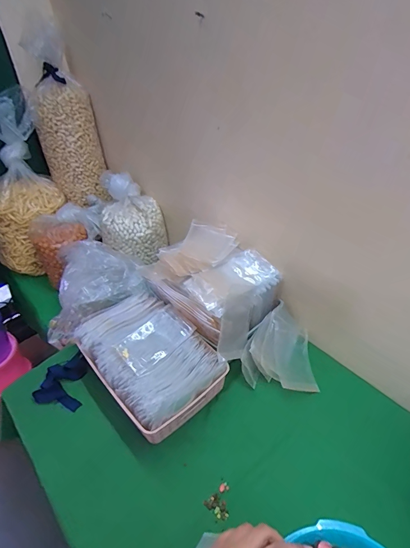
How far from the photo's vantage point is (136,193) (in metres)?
1.192

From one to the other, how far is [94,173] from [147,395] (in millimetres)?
991

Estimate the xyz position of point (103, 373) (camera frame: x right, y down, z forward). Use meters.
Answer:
(-0.216, 0.212, 0.734)

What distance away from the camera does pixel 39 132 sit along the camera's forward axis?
1.313 meters

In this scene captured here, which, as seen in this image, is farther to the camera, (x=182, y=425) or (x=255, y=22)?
(x=255, y=22)

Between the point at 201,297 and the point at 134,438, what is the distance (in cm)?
33.0

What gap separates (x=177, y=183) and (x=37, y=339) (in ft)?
3.537

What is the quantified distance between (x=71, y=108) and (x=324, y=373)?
120.0cm

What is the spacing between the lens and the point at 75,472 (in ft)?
2.370

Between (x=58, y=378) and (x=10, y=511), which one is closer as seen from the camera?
(x=58, y=378)

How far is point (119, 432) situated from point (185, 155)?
775 millimetres

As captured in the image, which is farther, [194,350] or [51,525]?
[51,525]

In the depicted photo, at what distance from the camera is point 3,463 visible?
1.356 metres

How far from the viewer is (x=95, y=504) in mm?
707

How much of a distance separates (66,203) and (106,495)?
0.975 metres

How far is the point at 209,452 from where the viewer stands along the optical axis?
0.742 m

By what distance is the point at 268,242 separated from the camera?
35.42 inches

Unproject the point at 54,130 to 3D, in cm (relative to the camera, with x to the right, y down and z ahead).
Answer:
(-55.5, -52.6, 126.9)

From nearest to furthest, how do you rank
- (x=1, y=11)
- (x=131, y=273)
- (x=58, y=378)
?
(x=58, y=378)
(x=131, y=273)
(x=1, y=11)

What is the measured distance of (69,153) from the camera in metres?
1.288

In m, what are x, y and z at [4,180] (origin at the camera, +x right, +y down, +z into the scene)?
(-0.745, -0.346, 1.282)

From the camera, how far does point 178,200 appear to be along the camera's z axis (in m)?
1.132

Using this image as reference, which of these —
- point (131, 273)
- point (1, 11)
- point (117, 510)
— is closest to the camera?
point (117, 510)
